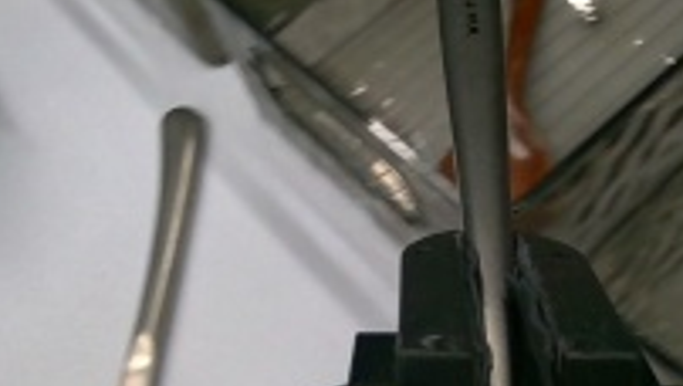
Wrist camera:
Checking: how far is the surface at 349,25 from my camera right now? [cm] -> Roughly 33.0 cm.
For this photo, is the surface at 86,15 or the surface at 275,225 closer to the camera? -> The closer one is the surface at 275,225.
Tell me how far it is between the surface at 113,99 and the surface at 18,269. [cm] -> Best guess: 8.6 cm.
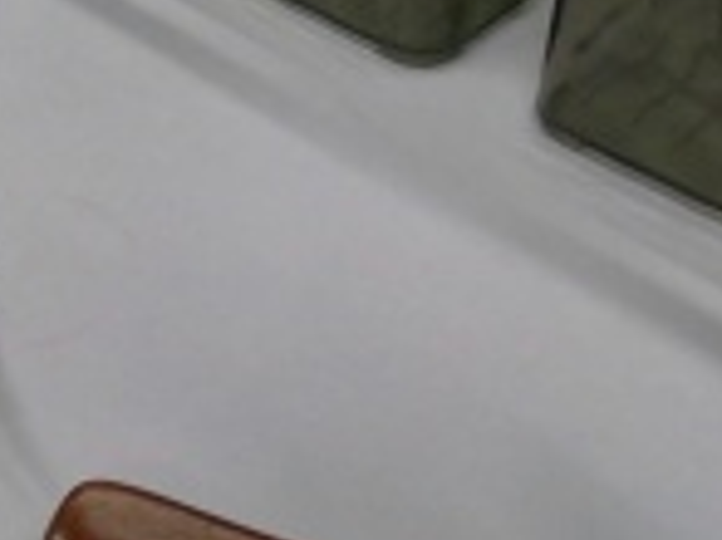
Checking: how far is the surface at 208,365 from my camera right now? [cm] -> Roughly 17.8 cm.
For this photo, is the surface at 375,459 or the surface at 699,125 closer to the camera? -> The closer one is the surface at 375,459.
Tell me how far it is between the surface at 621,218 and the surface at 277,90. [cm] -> Best guess: 7.5 cm.
